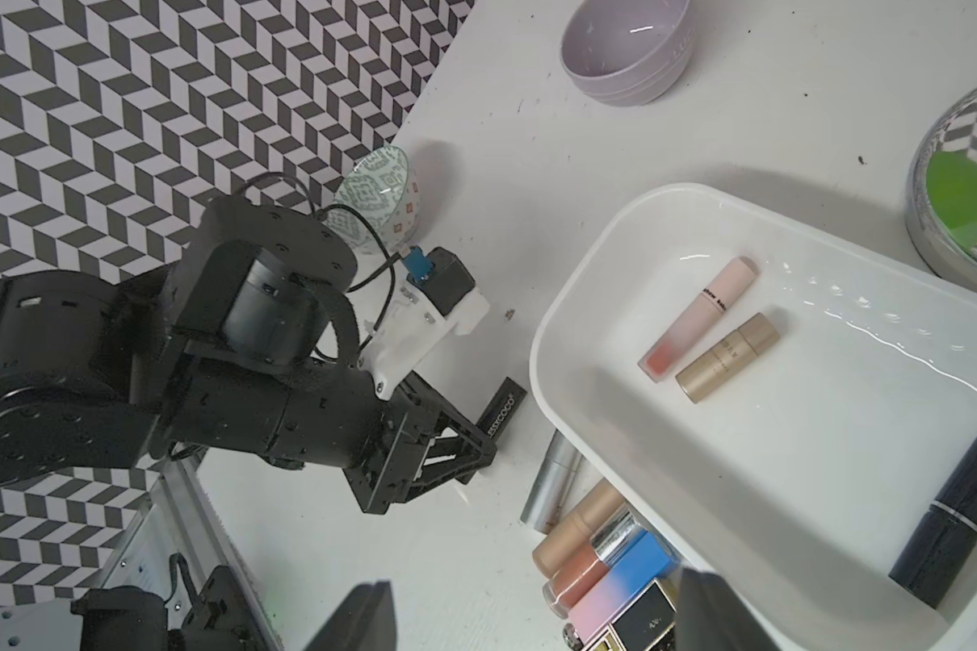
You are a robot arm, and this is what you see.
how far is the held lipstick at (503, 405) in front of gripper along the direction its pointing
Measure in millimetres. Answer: about 268mm
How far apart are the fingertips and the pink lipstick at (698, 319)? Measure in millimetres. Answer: about 283mm
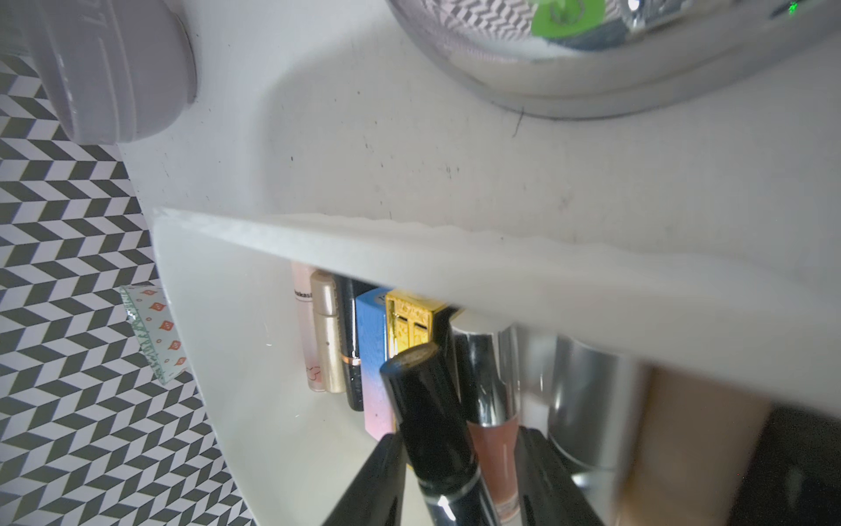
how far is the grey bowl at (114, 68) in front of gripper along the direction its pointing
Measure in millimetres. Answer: about 130mm
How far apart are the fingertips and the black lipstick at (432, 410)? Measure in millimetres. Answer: about 16mm
